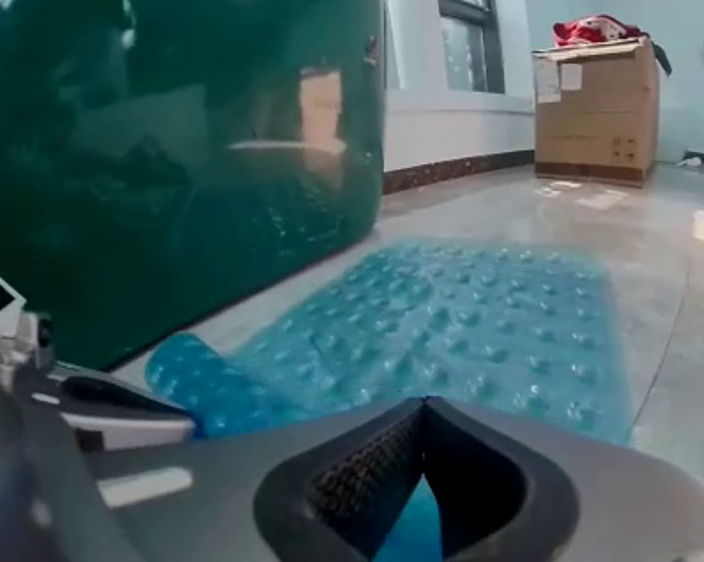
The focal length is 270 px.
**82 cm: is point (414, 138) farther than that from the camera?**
Yes.

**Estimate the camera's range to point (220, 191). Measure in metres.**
0.372 m.

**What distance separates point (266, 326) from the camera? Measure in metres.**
0.367 m.

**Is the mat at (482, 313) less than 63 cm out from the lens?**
Yes.

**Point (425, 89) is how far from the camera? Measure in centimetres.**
97.5 cm.

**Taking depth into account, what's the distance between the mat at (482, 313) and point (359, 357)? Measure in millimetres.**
140 mm.

